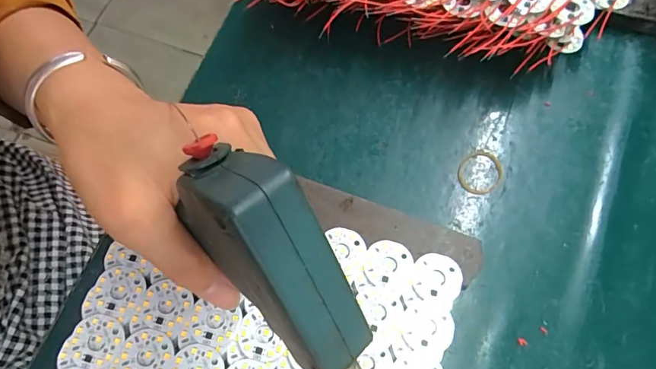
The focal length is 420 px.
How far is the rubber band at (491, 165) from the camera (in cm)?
31.3
